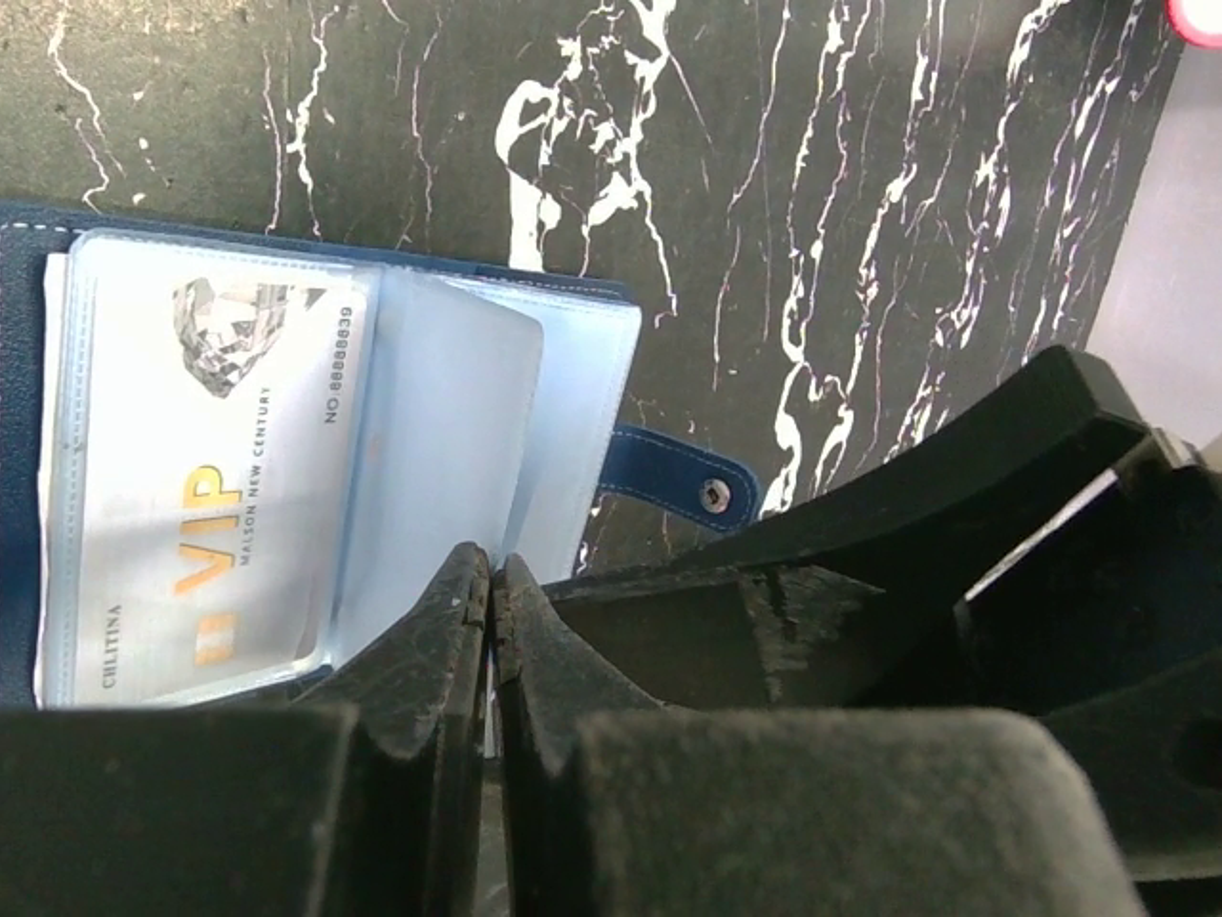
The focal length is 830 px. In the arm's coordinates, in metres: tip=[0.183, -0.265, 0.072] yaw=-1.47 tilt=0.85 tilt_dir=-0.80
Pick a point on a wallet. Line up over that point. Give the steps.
Wallet: at (275, 411)
Going straight down, the gripper lands at: (328, 474)
Offset right in the picture ≈ -0.011 m
Offset up in the picture ≈ 0.017 m
Picture right, in the arm's axes = (cos(yaw), sin(yaw)) = (cos(-1.47), sin(-1.47)) = (0.101, -0.995)
Picture up, in the arm's axes = (-sin(yaw), cos(yaw)) = (0.995, 0.101)
Move = offset right × picture right + offset up × picture up = -0.011 × (0.101, -0.995) + 0.017 × (0.995, 0.101) = (0.016, 0.013) m
Goal = tip + move = (0.183, -0.265) + (0.016, 0.013) = (0.199, -0.252) m
Distance to move = √(0.016² + 0.013²) = 0.021 m
Lined up already (within 0.02 m)? 0.021 ≥ 0.02, so no
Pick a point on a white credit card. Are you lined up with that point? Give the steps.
White credit card: at (209, 400)
Going straight down, the gripper lands at: (328, 474)
Offset right in the picture ≈ -0.026 m
Offset up in the picture ≈ 0.023 m
Picture right, in the arm's axes = (cos(yaw), sin(yaw)) = (cos(-1.47), sin(-1.47)) = (0.101, -0.995)
Picture up, in the arm's axes = (-sin(yaw), cos(yaw)) = (0.995, 0.101)
Move = offset right × picture right + offset up × picture up = -0.026 × (0.101, -0.995) + 0.023 × (0.995, 0.101) = (0.020, 0.028) m
Goal = tip + move = (0.183, -0.265) + (0.020, 0.028) = (0.203, -0.237) m
Distance to move = √(0.020² + 0.028²) = 0.034 m
Lined up (within 0.02 m)? 0.034 ≥ 0.02, so no
